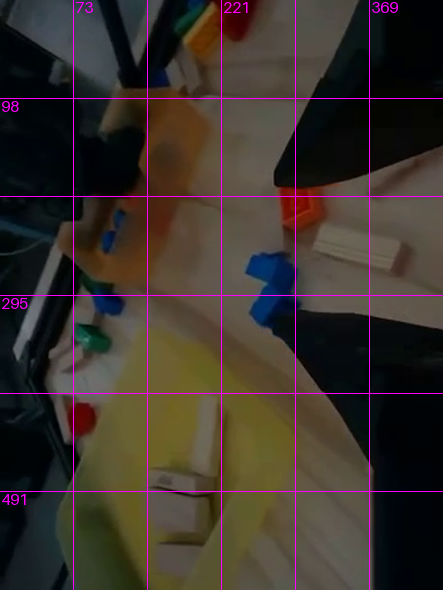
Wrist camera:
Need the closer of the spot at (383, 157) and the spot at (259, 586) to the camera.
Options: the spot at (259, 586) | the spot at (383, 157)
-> the spot at (383, 157)
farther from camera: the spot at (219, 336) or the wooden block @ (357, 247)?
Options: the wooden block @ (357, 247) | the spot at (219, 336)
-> the spot at (219, 336)
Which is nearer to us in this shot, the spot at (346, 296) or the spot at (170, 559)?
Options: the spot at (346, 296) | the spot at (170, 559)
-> the spot at (346, 296)
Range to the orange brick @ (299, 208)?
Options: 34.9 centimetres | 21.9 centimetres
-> 34.9 centimetres
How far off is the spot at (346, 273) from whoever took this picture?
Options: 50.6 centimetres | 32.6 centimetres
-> 32.6 centimetres
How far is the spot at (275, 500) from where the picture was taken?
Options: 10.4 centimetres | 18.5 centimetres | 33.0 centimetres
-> 33.0 centimetres
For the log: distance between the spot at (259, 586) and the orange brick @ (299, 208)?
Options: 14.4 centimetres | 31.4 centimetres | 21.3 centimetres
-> 31.4 centimetres
